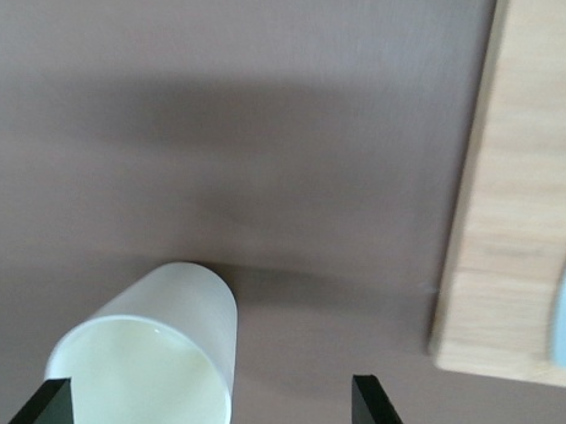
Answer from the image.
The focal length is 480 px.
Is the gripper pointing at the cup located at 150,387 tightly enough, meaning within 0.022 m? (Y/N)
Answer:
N
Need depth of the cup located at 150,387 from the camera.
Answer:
0.235 m
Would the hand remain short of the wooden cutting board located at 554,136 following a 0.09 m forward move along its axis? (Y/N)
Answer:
N
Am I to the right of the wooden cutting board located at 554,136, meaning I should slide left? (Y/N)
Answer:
N
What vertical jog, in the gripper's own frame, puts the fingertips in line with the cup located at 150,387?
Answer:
down: 0.036 m
